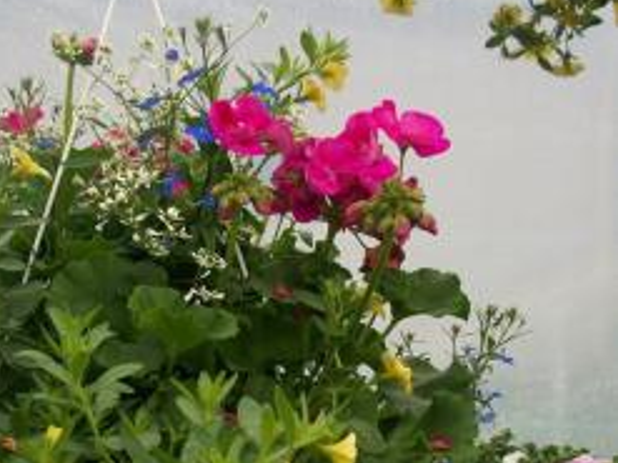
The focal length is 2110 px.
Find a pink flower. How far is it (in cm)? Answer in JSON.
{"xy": [411, 128], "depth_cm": 109.5}
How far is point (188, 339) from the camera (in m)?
1.086
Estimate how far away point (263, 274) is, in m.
1.144
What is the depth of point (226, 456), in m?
0.988
